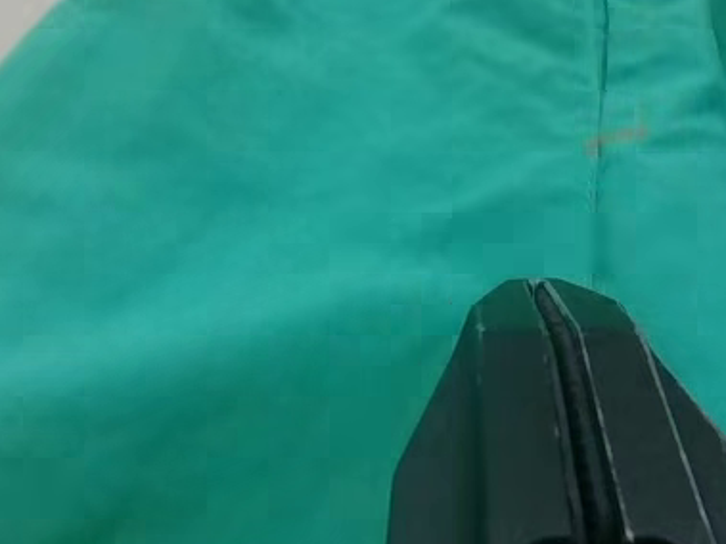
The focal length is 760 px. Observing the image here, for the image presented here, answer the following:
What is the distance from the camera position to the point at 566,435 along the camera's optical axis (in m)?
0.063

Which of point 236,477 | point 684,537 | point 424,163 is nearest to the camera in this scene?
point 684,537

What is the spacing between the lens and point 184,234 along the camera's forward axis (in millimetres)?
117

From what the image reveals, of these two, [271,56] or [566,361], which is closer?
[566,361]

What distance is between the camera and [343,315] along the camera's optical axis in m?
0.106

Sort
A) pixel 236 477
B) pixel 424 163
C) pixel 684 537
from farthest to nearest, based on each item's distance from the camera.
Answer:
pixel 424 163 > pixel 236 477 > pixel 684 537

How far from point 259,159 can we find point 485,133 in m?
0.040

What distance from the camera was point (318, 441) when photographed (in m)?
0.094

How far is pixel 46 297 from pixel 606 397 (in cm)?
7.5

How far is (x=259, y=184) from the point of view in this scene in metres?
0.126

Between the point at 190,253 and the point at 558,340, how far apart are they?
0.206ft

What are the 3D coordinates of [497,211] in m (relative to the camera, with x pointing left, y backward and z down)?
(-0.022, -0.120, -0.010)

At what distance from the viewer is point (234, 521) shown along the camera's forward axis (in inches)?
3.63

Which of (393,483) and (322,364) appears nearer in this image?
(393,483)

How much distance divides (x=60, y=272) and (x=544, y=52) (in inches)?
3.85

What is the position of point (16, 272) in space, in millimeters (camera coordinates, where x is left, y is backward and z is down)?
(46, -105, 0)

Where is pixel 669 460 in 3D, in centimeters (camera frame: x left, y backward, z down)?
(-2.5, -6.0, 1.6)

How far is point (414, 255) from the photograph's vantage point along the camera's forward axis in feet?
0.380

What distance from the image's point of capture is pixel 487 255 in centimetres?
11.4

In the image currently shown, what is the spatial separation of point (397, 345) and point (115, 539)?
0.040 m

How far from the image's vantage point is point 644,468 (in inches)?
2.34

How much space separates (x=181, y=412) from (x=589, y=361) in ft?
0.169

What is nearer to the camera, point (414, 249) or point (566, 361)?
point (566, 361)
